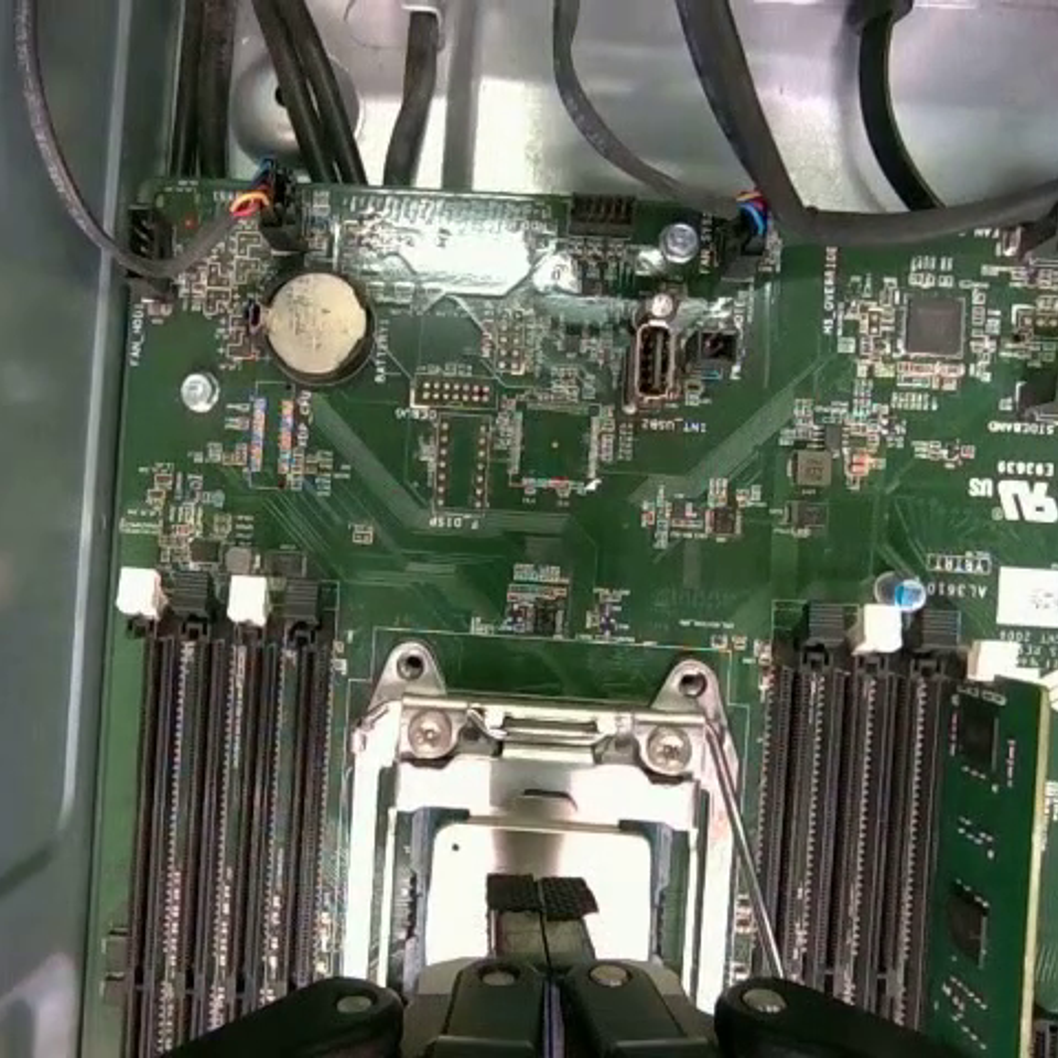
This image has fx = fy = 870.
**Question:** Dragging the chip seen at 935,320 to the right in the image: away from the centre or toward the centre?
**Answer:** Away from the centre

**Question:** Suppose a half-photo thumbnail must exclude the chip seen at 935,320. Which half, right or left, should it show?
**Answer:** Left

